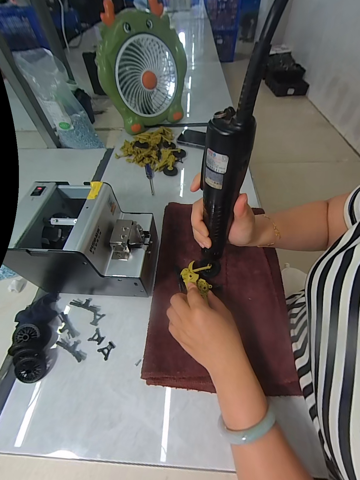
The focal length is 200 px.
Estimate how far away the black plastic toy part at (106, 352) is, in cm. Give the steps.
Endpoints: (98, 352), (112, 342)
True size ~ 2.5 cm
Size in pixels = sqrt((112 - 98)**2 + (352 - 342)**2) = 17 px
Distance = focal length * true size / size in pixels = 200 * 2.5 / 17 = 29.4 cm
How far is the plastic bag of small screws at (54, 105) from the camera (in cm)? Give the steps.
Endpoints: (31, 49), (87, 149)
True size ~ 33.4 cm
Size in pixels = sqrt((87 - 31)**2 + (149 - 49)**2) = 115 px
Distance = focal length * true size / size in pixels = 200 * 33.4 / 115 = 58.1 cm
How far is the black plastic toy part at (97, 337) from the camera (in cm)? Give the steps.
Endpoints: (99, 328), (89, 341)
True size ~ 2.6 cm
Size in pixels = sqrt((99 - 89)**2 + (341 - 328)**2) = 16 px
Distance = focal length * true size / size in pixels = 200 * 2.6 / 16 = 32.5 cm
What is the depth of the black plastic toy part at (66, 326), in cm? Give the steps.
Endpoints: (60, 312), (73, 338)
True size ~ 4.6 cm
Size in pixels = sqrt((73 - 60)**2 + (338 - 312)**2) = 29 px
Distance = focal length * true size / size in pixels = 200 * 4.6 / 29 = 31.7 cm
